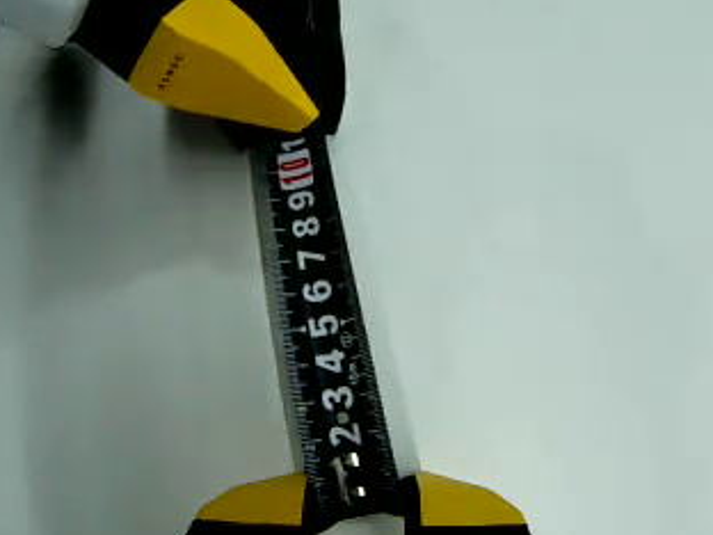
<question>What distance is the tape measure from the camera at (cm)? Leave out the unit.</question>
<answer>11.6</answer>
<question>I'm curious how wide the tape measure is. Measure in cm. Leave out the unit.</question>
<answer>2.3</answer>
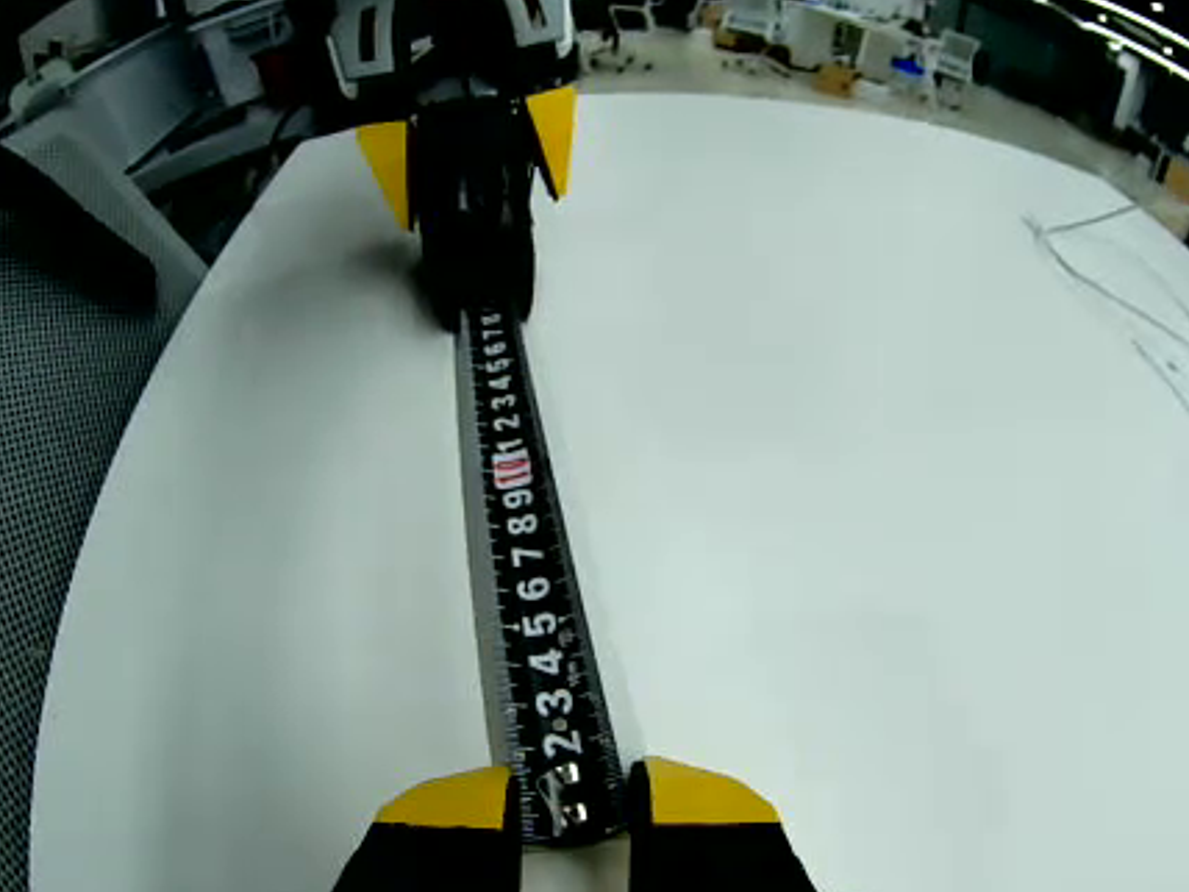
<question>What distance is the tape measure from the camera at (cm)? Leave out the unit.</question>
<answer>13.4</answer>
